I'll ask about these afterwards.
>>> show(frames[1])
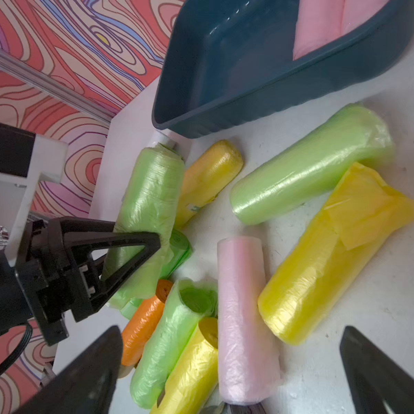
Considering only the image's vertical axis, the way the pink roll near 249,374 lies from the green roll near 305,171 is down.
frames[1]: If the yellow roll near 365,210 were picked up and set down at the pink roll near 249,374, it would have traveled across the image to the left.
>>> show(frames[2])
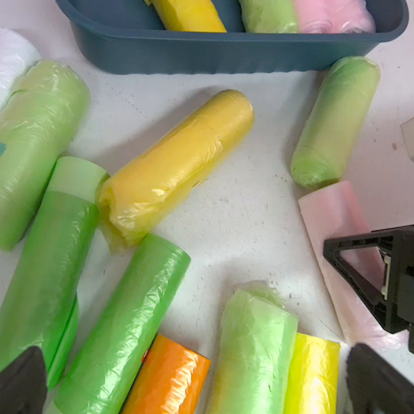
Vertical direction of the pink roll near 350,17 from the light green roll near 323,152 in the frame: up
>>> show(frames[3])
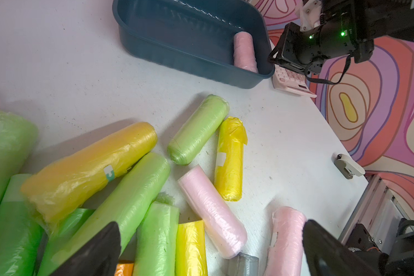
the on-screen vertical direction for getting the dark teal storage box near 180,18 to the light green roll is down
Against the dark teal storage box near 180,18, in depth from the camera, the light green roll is closer.
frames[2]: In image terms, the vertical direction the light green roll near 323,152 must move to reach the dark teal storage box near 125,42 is up.
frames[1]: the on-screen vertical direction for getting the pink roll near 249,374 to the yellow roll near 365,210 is up
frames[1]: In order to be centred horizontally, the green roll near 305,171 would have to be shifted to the left.
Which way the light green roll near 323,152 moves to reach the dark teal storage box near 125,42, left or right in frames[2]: left.
